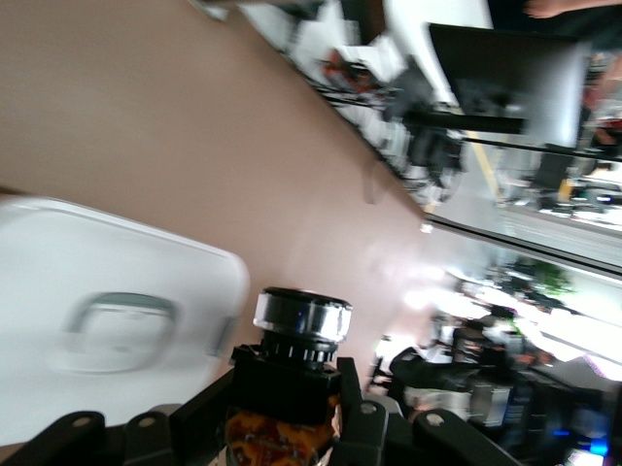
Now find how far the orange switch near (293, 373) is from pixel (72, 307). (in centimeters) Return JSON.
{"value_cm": 33.0}
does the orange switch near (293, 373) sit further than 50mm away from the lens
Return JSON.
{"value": true}
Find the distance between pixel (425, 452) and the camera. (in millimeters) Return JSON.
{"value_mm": 102}
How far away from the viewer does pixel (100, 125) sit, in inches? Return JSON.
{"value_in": 18.9}
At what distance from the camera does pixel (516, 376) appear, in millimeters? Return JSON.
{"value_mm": 292}
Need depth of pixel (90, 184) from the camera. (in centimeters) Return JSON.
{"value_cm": 49.2}
